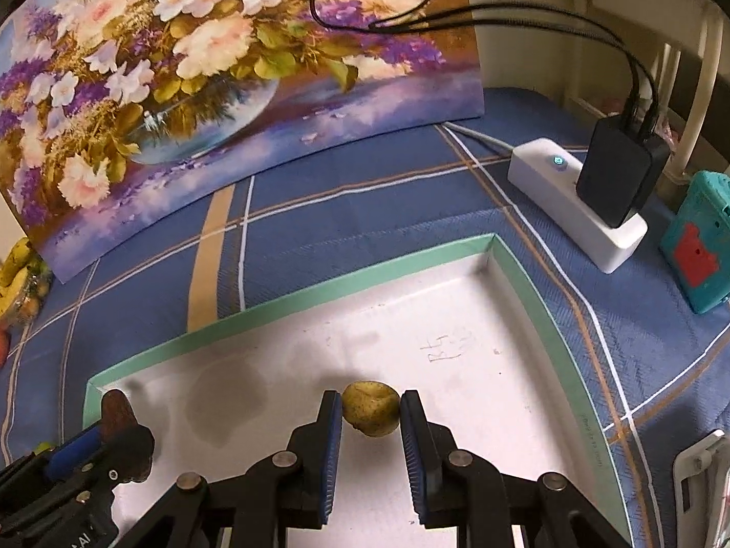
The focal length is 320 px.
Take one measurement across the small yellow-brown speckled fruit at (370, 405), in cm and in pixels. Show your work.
True size ≈ 2.4 cm
Edges: (370, 381), (370, 437)
Size in pixels = 437 - 381 = 56 px
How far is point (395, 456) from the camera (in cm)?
13.8
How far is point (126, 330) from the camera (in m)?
0.208
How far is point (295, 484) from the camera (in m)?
0.069
